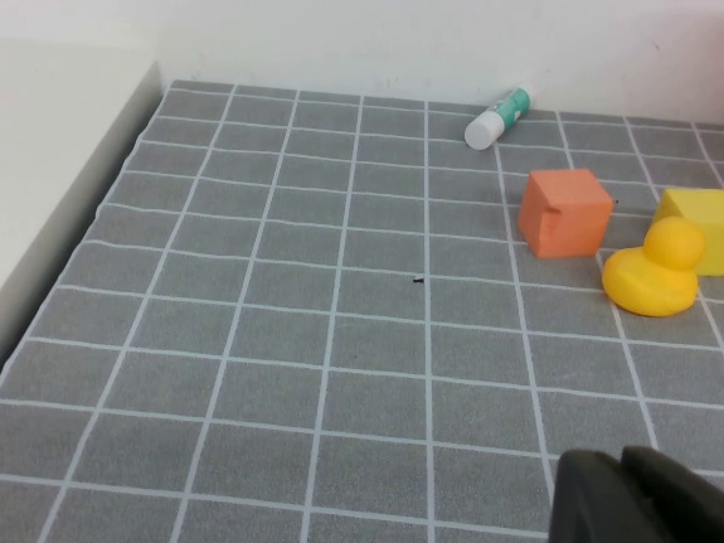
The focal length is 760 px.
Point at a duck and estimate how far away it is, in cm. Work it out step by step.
Pixel: (650, 280)
Opposite edges: (644, 315), (660, 219)
Size in pixels = √((660 - 644)² + (315 - 219)²) = 97 px
True size ≈ 5.1 cm
Distance = focal length · true size / size in pixels = 760 · 5.1 / 97 = 40.0 cm
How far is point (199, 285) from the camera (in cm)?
41.6
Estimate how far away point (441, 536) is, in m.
0.301
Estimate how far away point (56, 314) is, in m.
0.395
